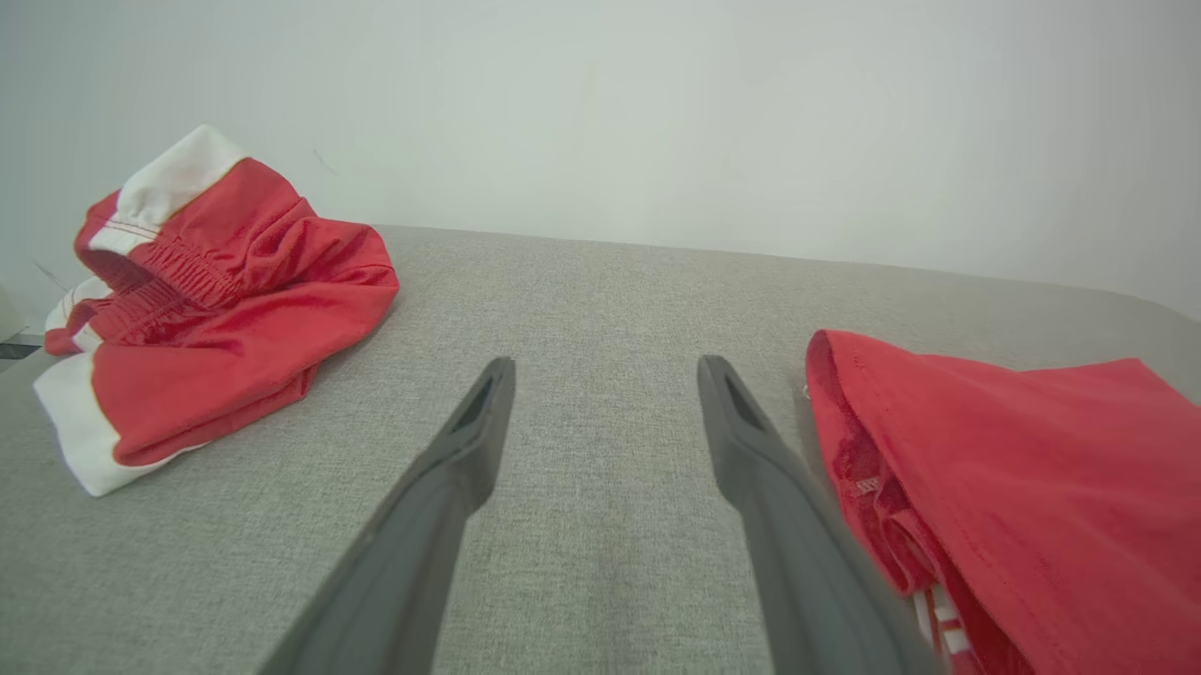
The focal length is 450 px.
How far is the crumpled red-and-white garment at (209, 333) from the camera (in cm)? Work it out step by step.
True size ≈ 12.8 cm
Endpoints: (108, 196), (269, 414)
Size in pixels = √((269 - 108)² + (414 - 196)²) = 271 px
Depth = focal length × true size / size in pixels = 450 × 12.8 / 271 = 21.3 cm
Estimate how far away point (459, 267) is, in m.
0.358
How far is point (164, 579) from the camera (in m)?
0.156
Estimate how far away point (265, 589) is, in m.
0.158
